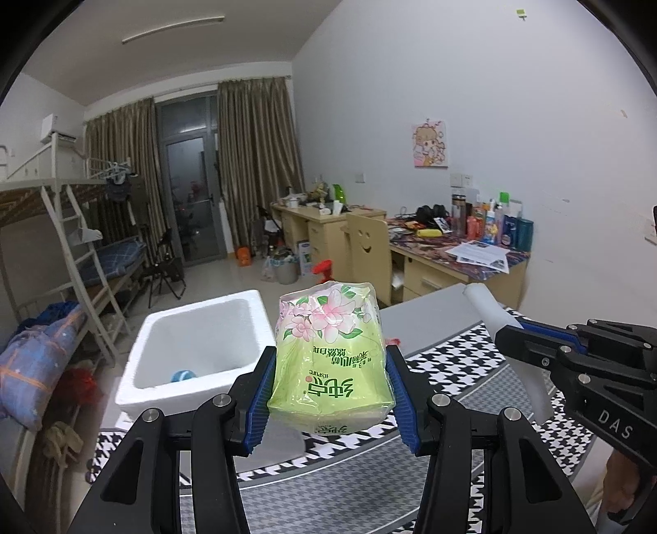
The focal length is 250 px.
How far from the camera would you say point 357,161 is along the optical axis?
2.171 meters

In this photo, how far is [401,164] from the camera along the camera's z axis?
1.660 metres

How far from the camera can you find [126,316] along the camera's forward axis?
2137 mm

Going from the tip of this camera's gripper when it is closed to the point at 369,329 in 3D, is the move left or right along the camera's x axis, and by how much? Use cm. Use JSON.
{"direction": "right", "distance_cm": 1.9}

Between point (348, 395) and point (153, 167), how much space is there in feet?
13.000

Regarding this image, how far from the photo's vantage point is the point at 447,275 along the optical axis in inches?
33.41

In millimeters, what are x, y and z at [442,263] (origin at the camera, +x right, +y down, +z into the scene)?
(400, -81, 837)

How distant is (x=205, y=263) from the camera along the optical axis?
3.604 metres

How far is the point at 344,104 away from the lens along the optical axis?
2.039m

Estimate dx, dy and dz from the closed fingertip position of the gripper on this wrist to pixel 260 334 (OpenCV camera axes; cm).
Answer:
(-7.2, 1.5, 12.1)

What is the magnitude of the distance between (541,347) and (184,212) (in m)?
4.063

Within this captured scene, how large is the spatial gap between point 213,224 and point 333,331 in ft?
12.914

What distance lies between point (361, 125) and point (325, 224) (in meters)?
1.045

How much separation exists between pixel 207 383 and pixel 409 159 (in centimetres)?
181.7

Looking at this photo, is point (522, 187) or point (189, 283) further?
point (189, 283)

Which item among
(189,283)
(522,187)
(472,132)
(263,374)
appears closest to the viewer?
(263,374)

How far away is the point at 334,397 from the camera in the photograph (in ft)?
0.315

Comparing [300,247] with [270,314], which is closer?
[270,314]

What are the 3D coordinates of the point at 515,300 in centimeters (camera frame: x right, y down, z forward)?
(94.9, 7.2, 104.3)

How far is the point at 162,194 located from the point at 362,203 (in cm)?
286.4

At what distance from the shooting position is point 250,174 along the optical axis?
3289mm

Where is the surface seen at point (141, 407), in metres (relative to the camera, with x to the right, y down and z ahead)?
(-0.168, 0.108, 0.159)

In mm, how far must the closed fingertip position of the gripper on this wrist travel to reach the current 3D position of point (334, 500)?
222

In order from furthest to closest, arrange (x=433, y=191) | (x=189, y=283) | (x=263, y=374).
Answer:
(x=189, y=283) > (x=433, y=191) > (x=263, y=374)

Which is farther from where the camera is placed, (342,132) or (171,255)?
(171,255)

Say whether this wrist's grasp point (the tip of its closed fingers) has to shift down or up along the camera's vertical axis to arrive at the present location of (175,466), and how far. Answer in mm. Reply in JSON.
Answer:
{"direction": "down", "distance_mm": 25}

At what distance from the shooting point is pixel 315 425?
0.091 meters
